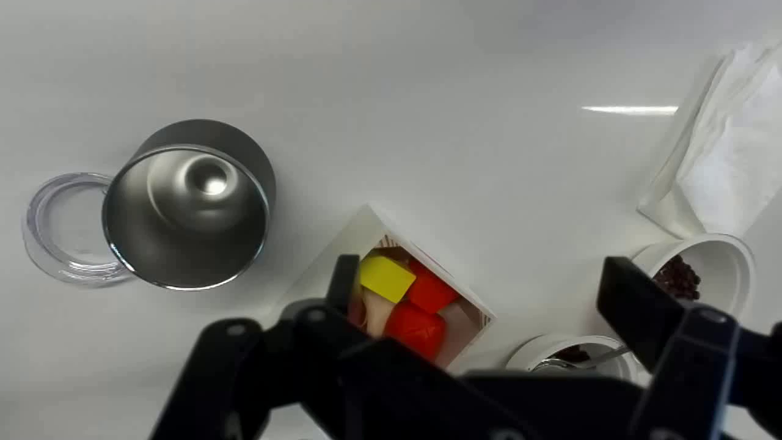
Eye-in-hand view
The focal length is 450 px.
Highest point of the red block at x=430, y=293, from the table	1.4 inches
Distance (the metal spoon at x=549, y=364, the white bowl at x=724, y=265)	7.9 inches
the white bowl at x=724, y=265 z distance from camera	17.6 inches
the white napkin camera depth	17.0 inches
